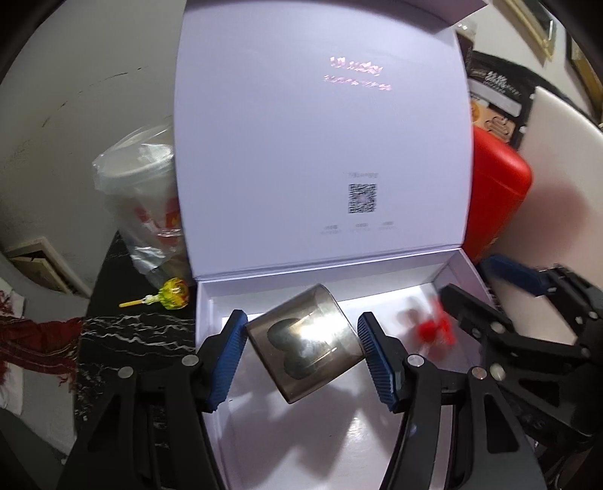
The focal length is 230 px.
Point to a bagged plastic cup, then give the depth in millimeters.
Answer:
[143, 196], 119 millimeters

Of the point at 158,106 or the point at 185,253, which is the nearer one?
the point at 185,253

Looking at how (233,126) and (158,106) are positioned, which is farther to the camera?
(158,106)

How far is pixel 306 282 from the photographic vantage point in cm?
16.2

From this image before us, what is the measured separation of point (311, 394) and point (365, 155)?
16.9cm

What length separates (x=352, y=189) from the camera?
136 mm

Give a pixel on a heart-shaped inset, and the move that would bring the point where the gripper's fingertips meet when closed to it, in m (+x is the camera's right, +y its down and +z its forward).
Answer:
[305, 343], offset (0.002, 0.004, -0.034)

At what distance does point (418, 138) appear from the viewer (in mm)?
130

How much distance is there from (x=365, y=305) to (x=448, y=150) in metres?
0.149

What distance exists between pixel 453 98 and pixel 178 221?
231mm

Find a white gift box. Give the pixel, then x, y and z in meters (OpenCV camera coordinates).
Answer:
[203,301], at (-0.062, 0.030, 0.137)

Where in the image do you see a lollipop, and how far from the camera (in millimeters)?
(169,296), 170 millimeters

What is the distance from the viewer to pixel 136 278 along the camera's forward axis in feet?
0.658

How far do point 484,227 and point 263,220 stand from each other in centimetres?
20.4

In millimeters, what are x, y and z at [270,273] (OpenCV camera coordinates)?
(-20, 12, 148)

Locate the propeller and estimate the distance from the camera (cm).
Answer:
(433, 328), 16.4 cm

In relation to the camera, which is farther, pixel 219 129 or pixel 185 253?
pixel 185 253

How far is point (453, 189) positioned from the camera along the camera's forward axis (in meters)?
0.151

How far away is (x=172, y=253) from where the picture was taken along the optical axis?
0.160 meters

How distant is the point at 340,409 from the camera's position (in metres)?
0.142

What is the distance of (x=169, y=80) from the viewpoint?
0.205 metres

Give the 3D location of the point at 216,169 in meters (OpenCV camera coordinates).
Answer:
(-0.047, -0.048, 0.117)
